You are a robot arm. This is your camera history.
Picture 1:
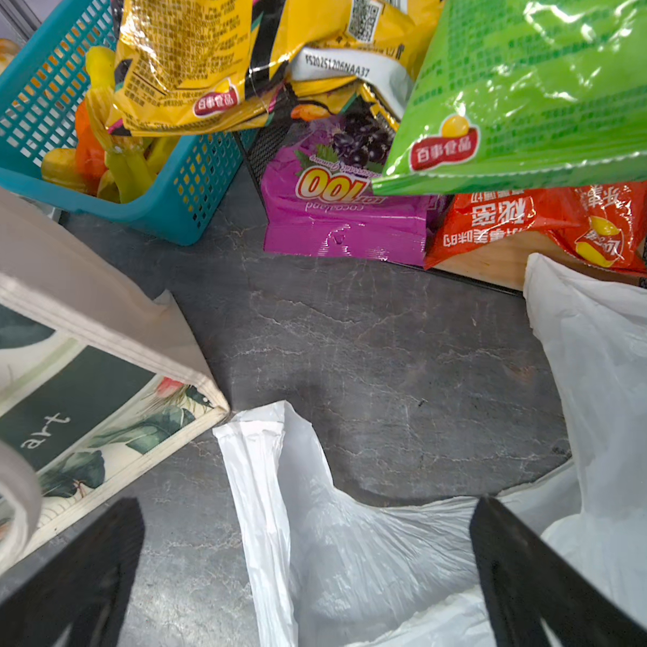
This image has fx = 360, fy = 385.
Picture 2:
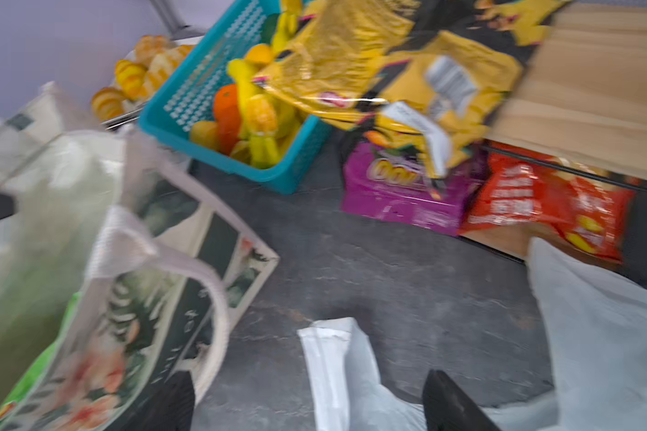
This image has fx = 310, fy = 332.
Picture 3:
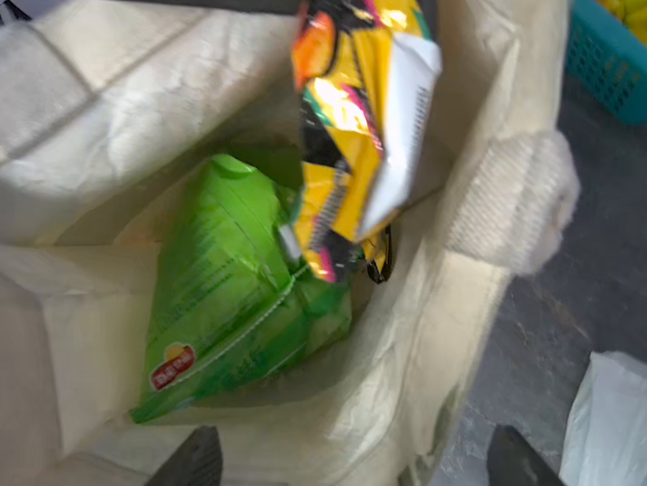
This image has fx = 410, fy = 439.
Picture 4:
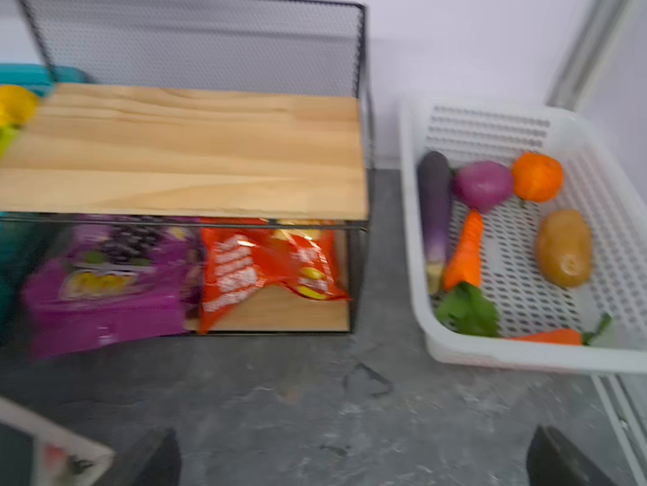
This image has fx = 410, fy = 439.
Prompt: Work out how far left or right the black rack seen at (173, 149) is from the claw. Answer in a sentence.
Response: The sideways correction needed to align the end effector with the black rack seen at (173, 149) is 14.5 cm left.

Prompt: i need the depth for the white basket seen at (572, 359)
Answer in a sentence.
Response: The range from the camera to the white basket seen at (572, 359) is 31.8 cm.

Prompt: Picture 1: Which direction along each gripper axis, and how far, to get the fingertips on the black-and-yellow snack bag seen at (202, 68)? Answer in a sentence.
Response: Expressed in the hand's own frame, the displacement to the black-and-yellow snack bag seen at (202, 68) is 4.5 cm left, 10.6 cm up and 13.5 cm forward.

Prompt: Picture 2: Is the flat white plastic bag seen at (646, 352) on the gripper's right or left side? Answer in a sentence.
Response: Relative to the end effector, the flat white plastic bag seen at (646, 352) falls on the right.

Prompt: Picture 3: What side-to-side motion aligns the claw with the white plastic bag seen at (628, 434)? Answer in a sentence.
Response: Compared with the fingertips, the white plastic bag seen at (628, 434) sits off to the side by 17.4 cm right.

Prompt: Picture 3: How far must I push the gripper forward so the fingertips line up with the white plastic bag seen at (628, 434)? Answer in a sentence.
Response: The approach-axis offset between the TCP and the white plastic bag seen at (628, 434) is 10.8 cm.

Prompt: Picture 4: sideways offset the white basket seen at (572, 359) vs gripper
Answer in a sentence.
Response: Laterally, the white basket seen at (572, 359) lies away from the gripper tips by 17.3 cm right.

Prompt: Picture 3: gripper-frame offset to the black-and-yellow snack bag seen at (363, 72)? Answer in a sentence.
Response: In gripper coordinates, the offset from the fingertips to the black-and-yellow snack bag seen at (363, 72) is 0.5 cm right, 6.6 cm up and 7.9 cm forward.

